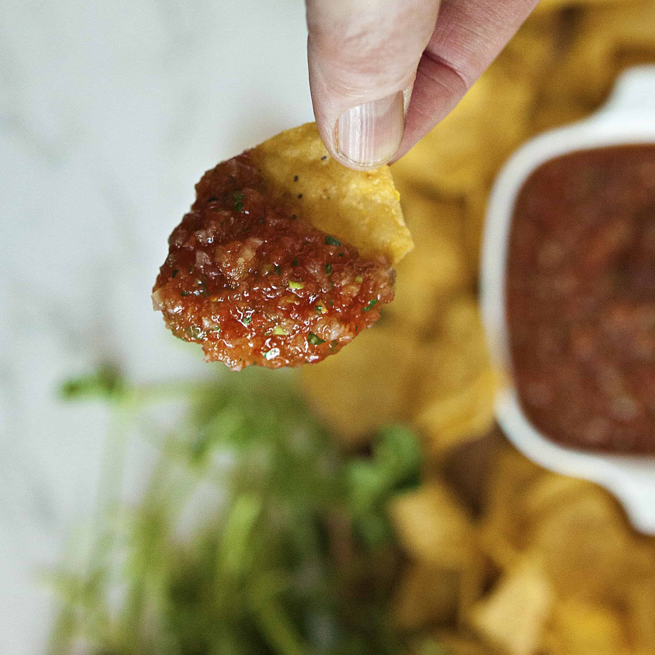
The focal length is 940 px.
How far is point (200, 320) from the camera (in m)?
0.169
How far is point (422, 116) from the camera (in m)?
0.206
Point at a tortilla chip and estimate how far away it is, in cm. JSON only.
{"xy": [335, 192], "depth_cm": 18.8}
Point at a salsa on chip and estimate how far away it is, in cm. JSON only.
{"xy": [282, 255], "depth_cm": 17.1}
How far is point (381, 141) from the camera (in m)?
0.169
